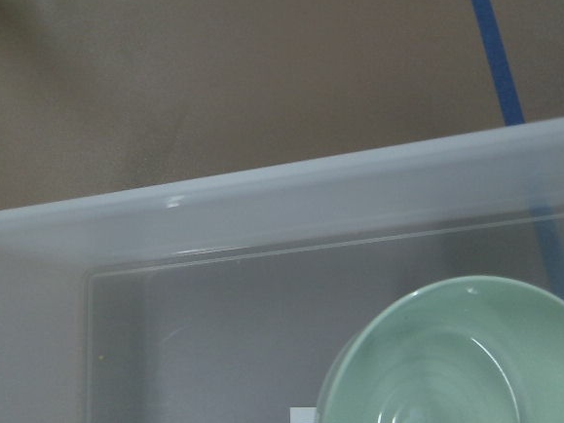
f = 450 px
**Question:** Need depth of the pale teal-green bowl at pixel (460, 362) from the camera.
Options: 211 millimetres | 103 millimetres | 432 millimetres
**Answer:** 211 millimetres

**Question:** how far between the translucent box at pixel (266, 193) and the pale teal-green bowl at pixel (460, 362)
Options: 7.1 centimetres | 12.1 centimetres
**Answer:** 12.1 centimetres

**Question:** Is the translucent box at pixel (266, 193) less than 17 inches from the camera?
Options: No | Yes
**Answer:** Yes

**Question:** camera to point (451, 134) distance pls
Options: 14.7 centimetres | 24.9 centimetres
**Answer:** 24.9 centimetres

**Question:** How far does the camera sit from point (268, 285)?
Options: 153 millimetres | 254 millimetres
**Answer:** 254 millimetres

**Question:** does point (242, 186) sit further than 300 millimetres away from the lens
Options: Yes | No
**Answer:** No

